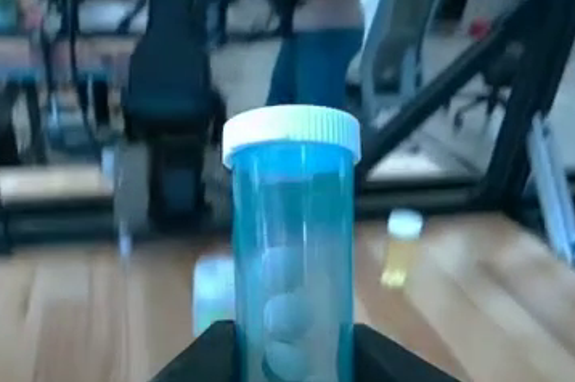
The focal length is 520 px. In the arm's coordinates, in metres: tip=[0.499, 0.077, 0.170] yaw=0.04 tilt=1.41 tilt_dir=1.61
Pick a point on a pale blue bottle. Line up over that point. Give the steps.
Pale blue bottle: pixel (291, 286)
Where the gripper would land: (300, 348)
Gap right in the picture ≈ -0.003 m
Gap up in the picture ≈ -0.010 m, ignoring height (the point only appears above the landing spot because of the viewpoint)
Picture right, in the arm's axes = (cos(yaw), sin(yaw)) = (cos(0.04), sin(0.04)) = (0.999, 0.040)
Picture up, in the arm's axes = (-sin(yaw), cos(yaw)) = (-0.040, 0.999)
Move = gap right × picture right + gap up × picture up = -0.003 × (0.999, 0.040) + (-0.010) × (-0.040, 0.999) = (-0.003, -0.010) m
Target = tip + move = (0.499, 0.077) + (-0.003, -0.010) = (0.496, 0.067) m
Distance to move = √((-0.003)² + (-0.010)²) = 0.010 m
Lined up already (within 0.02 m)? 0.010 < 0.02, so yes
